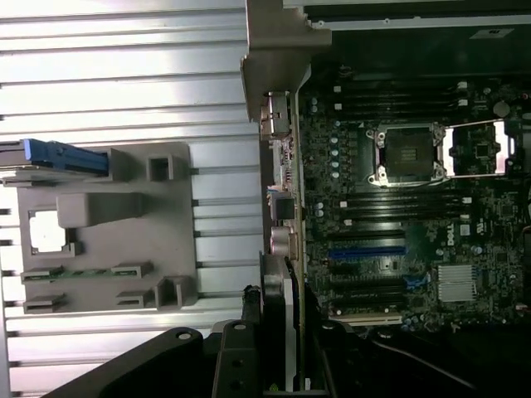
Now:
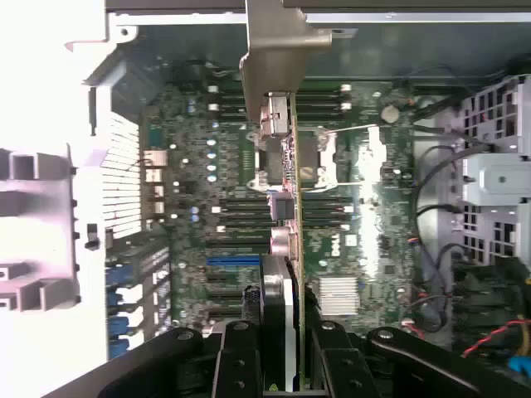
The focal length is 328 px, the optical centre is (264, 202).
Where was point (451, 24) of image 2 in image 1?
out of view
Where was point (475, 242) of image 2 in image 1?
out of view
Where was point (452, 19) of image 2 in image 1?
out of view
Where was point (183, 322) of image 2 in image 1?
hidden
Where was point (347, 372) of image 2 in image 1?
on the gripper
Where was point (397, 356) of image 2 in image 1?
on the gripper
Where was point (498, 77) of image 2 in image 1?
out of view
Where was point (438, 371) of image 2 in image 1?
on the gripper
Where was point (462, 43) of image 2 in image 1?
out of view
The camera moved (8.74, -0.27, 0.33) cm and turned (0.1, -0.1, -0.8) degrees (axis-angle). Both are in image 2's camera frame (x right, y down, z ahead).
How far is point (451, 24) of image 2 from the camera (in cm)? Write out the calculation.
Match in image 1: out of view, so can't triangulate
Estimated depth ~ 24.7 cm
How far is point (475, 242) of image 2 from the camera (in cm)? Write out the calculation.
Match in image 1: out of view, so can't triangulate
Estimated depth ~ 39.0 cm
